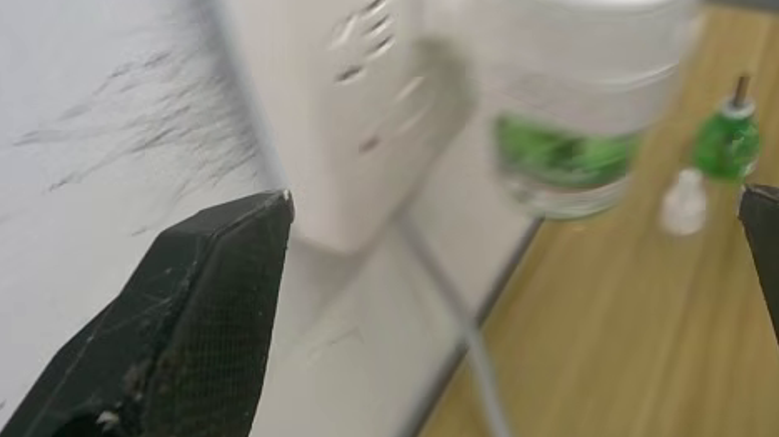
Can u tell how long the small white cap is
approx. 4.1 cm

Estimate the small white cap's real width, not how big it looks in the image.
approx. 2.7 cm

